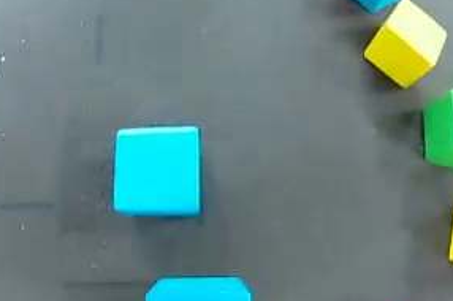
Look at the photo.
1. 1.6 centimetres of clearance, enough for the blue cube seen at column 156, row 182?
No
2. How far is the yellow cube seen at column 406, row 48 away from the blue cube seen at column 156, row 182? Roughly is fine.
13 centimetres
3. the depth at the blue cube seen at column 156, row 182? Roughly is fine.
12 centimetres
